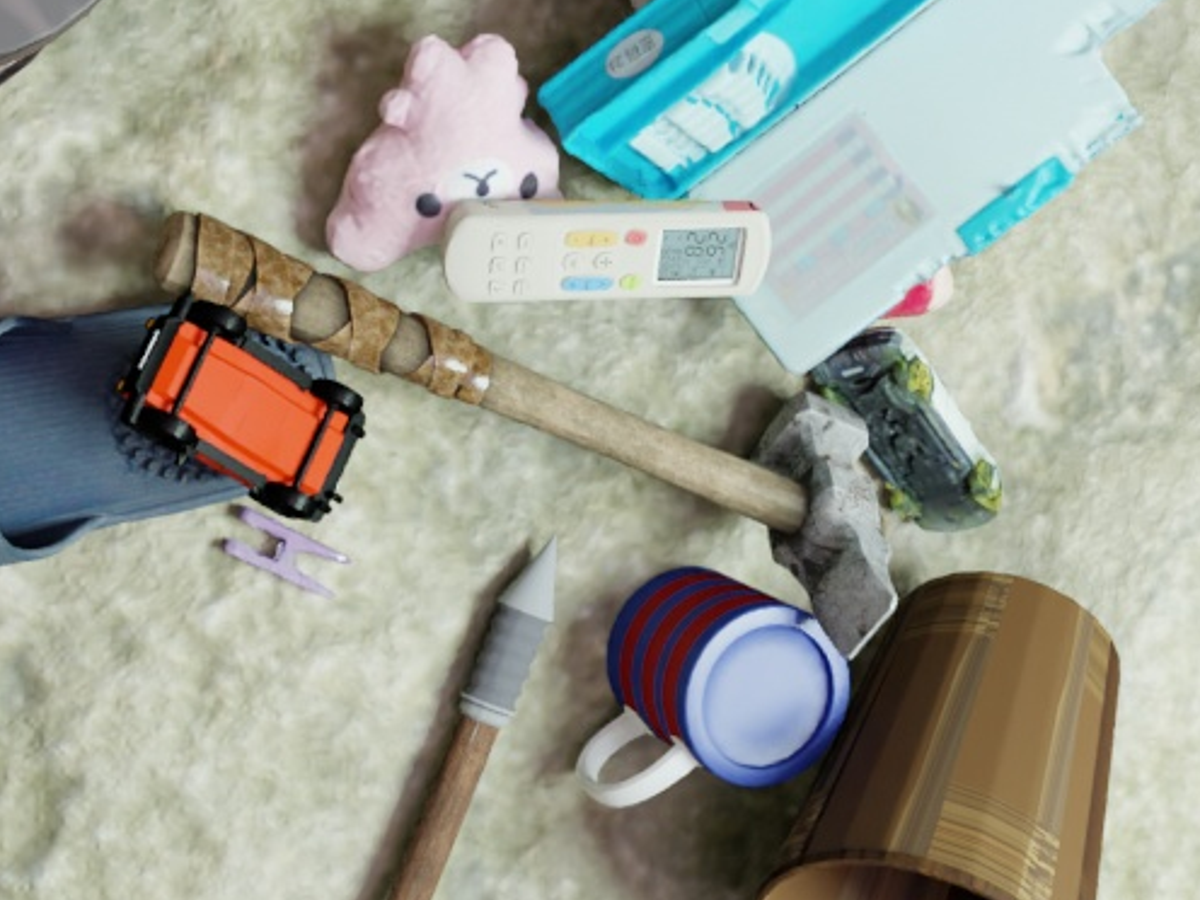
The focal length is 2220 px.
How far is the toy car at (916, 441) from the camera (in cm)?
95.7
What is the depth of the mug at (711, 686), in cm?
91.5
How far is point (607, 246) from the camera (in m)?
0.831
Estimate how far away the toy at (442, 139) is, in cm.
84.8
